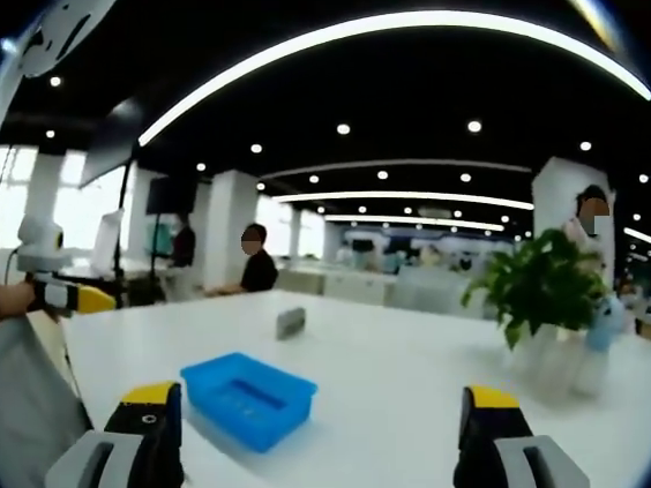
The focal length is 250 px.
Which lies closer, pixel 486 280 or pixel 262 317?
pixel 486 280

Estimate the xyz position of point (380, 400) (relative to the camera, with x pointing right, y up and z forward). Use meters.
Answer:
(0.092, -0.254, 0.333)

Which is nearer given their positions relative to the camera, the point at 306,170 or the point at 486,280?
the point at 486,280

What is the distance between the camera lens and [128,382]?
0.837 feet

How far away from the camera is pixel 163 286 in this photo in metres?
1.916

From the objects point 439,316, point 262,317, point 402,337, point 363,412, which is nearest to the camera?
point 363,412

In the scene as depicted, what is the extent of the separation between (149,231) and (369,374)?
2046 mm

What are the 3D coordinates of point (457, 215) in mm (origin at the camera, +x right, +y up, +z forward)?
(2819, 675, 4680)

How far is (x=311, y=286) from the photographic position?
142.99 inches

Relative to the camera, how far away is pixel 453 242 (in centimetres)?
464.6

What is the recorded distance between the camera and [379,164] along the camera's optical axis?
3768 mm

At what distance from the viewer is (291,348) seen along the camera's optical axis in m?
0.544

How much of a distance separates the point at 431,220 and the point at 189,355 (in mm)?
5233

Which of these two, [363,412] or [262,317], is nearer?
[363,412]

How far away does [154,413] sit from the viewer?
5.8cm

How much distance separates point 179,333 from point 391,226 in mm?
5068

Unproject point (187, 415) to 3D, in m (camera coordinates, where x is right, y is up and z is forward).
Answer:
(-0.188, -0.228, 0.230)

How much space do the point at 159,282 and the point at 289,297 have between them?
1.506m

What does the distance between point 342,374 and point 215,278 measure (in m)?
3.912

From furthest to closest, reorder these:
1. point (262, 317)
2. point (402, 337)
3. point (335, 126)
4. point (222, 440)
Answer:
point (335, 126), point (262, 317), point (402, 337), point (222, 440)

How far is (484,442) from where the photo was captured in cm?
4.7

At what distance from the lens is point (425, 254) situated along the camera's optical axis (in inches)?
191.74

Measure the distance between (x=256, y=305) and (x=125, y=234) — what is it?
11.877ft
